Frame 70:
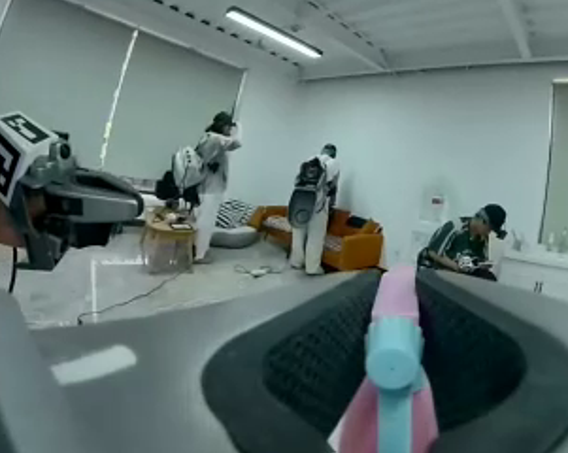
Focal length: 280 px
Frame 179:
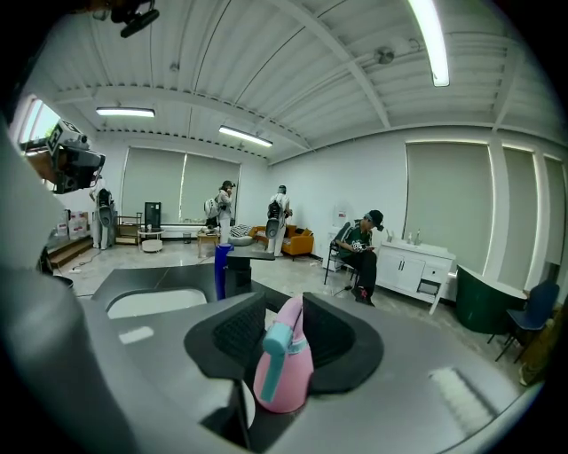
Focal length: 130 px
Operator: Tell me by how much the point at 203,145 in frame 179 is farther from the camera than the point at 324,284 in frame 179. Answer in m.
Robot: 1.27
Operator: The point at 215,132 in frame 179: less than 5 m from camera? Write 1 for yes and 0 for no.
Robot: 1
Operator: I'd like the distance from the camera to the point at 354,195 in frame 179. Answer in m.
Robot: 2.56
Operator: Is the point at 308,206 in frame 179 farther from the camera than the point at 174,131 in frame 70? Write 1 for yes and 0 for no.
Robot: 0
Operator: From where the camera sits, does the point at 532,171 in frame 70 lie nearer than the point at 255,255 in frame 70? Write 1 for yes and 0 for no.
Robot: 1
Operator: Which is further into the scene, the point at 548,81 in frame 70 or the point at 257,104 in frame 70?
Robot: point at 257,104 in frame 70
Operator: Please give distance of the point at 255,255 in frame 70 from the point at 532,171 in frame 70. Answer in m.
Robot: 3.54
